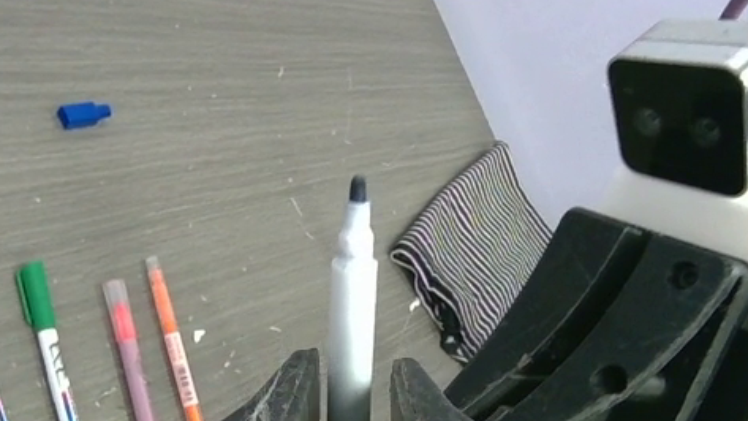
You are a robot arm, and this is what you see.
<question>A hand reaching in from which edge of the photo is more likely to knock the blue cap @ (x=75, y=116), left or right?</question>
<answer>left</answer>
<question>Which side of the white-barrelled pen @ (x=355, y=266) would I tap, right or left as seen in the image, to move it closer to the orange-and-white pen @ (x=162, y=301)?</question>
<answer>right</answer>
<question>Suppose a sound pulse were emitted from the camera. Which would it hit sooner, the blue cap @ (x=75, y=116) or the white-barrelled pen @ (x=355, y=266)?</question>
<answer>the white-barrelled pen</answer>
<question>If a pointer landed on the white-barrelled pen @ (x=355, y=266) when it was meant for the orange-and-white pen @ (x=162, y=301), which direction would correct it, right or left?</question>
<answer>left</answer>
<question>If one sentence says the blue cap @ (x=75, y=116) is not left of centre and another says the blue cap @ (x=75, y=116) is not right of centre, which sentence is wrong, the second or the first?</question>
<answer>the first</answer>
